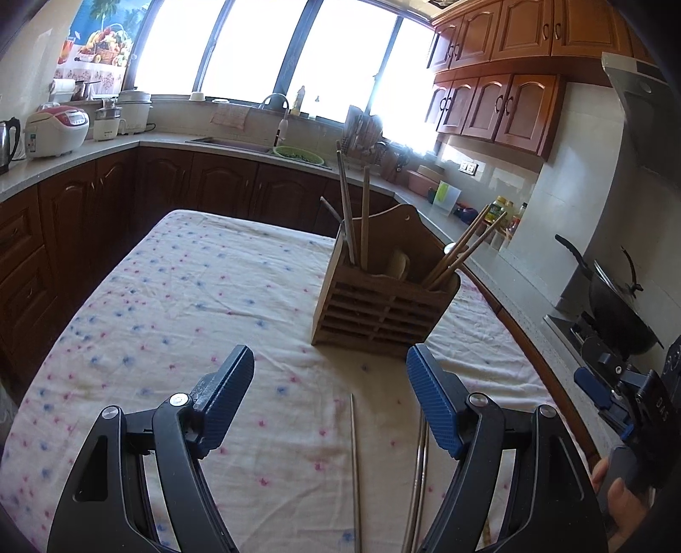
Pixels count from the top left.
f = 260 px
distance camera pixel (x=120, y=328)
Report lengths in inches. 8.9 in
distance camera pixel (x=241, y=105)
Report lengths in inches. 54.9 in
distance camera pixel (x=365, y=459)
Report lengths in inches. 8.0 in
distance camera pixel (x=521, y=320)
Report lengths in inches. 18.9 in
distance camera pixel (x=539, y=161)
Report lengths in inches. 28.5 in
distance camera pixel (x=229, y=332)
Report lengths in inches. 11.3 in
